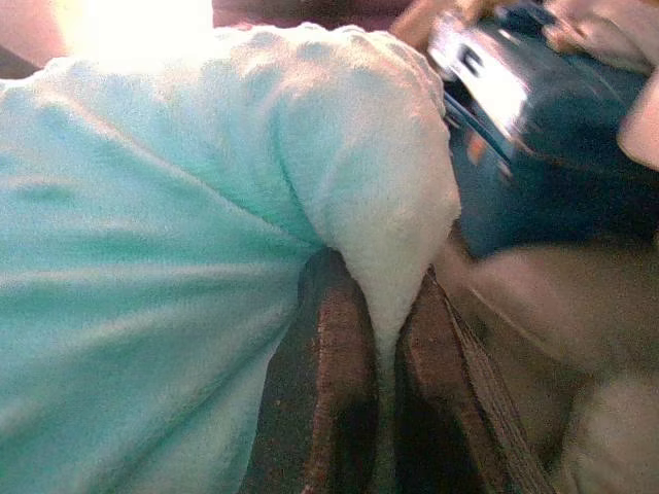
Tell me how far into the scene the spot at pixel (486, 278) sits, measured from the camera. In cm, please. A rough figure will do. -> 54 centimeters
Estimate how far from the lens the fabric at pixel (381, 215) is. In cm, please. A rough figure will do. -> 7 centimeters
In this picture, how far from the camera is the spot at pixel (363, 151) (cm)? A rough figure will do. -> 8 centimeters
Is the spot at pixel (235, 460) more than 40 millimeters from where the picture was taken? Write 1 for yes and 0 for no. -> 1
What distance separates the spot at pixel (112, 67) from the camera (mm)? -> 121 millimeters
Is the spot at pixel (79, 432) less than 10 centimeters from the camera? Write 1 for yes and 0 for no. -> 1
